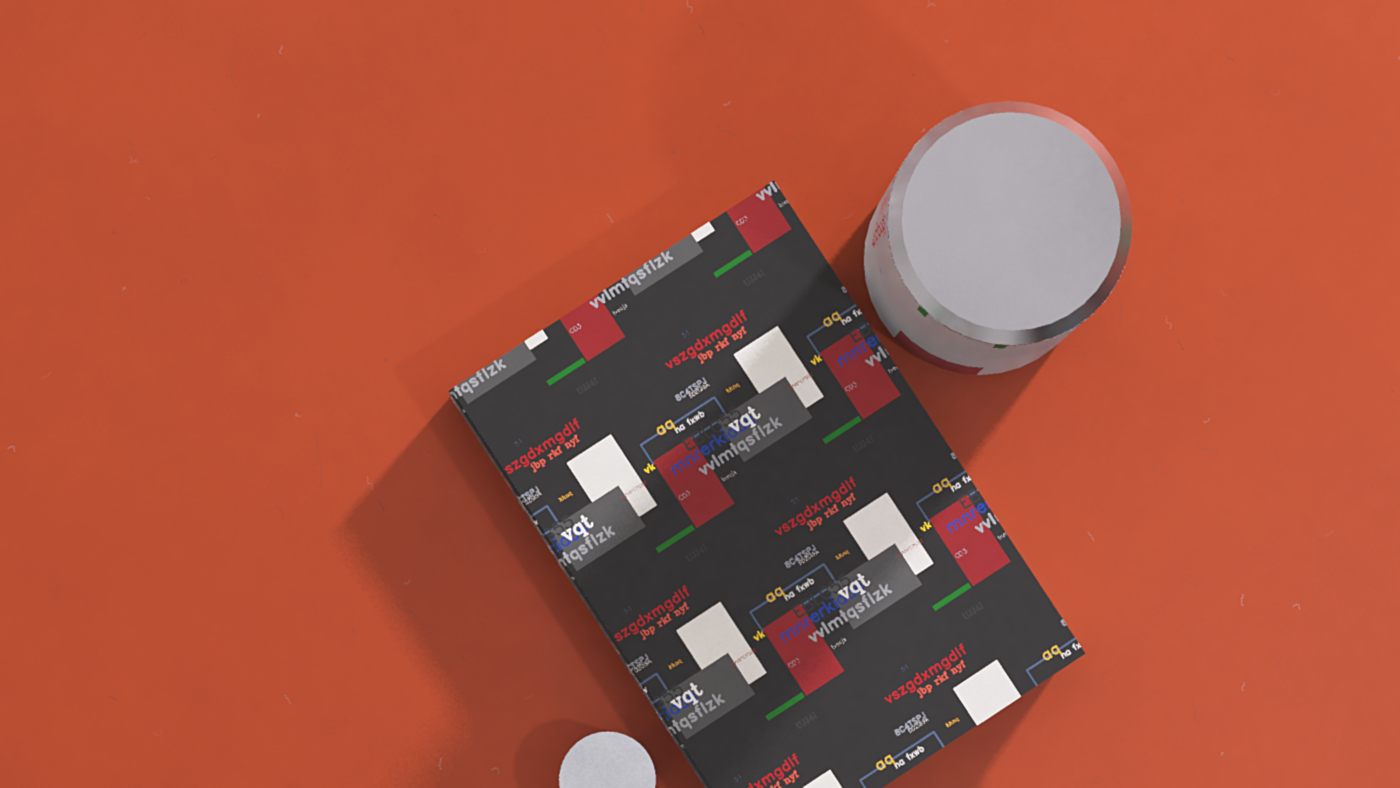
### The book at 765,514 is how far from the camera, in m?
About 1.46 m from the camera.

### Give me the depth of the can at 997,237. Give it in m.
Estimated at 1.38 m.

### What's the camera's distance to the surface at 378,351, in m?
It's 1.48 m away.

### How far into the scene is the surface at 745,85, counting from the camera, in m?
Close to 1.49 m.

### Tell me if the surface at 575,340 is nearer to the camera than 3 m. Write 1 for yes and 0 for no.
1

